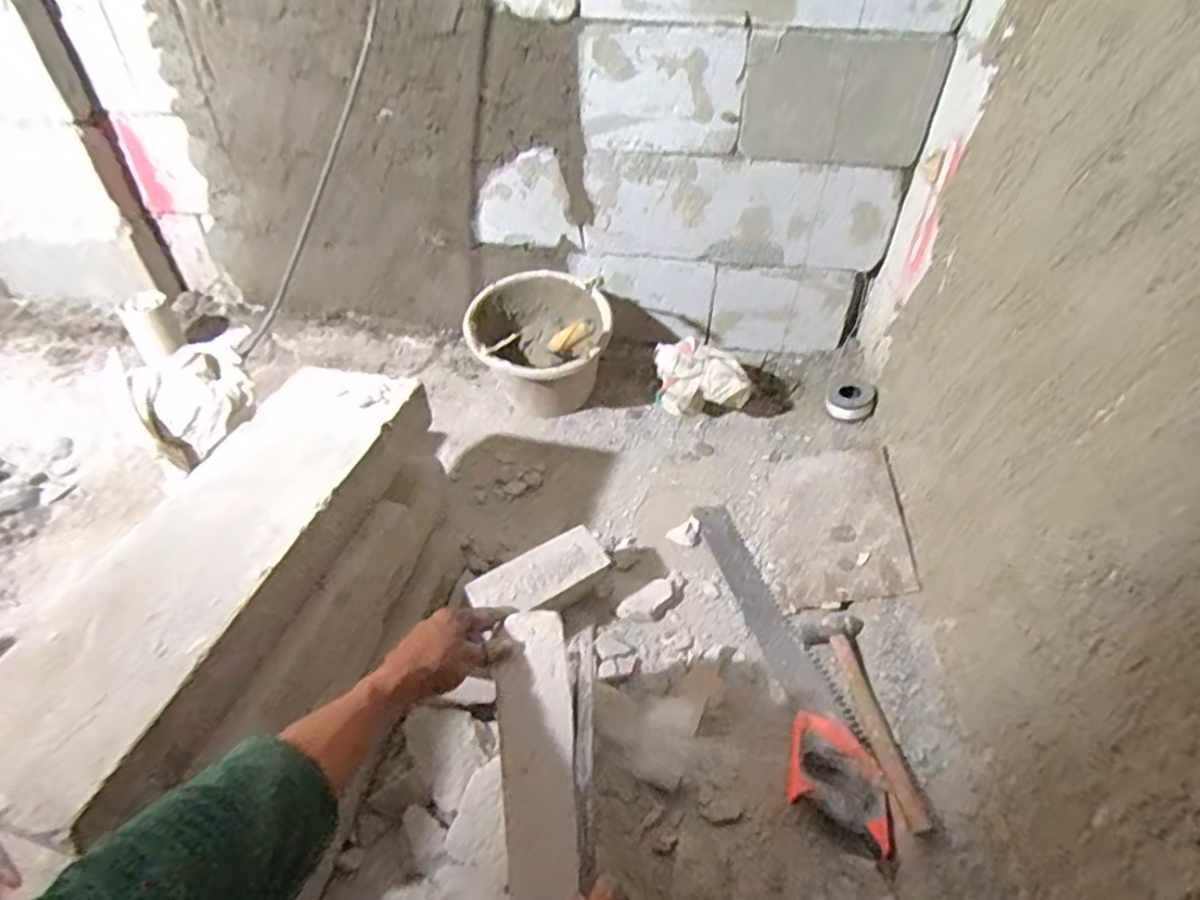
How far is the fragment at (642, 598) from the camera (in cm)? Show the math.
Opposite edges: (618, 617), (671, 582)
Physical size ~ 9.8 cm
Apparent size = sqrt((671 - 618)**2 + (617 - 582)**2) = 64 px
Focal length ~ 660 px
Distance from the camera = focal length * physical size / apparent size = 660 * 9.8 / 64 = 101.1 cm
